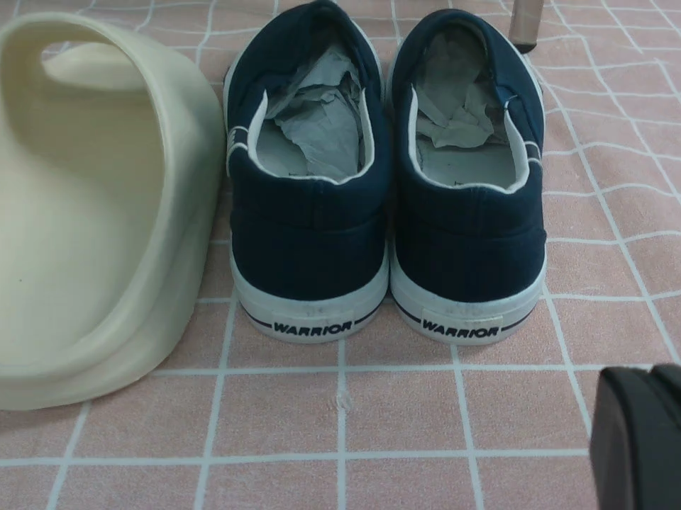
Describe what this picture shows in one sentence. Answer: A pair of navy slip-on shoes with white soles, stuffed with paper, sits on a pink surface with a white grid pattern, next to a cream plastic object with a large opening.
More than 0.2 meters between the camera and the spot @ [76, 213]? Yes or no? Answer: Yes.
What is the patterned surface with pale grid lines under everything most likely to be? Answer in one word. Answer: Tablecloth
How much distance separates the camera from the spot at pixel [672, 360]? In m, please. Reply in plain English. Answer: The depth of the spot at pixel [672, 360] is 0.273 meters.
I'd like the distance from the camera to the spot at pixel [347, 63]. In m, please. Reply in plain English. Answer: The distance between the camera and the spot at pixel [347, 63] comes out to 0.324 meters.
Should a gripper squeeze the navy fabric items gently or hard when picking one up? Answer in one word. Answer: Gently
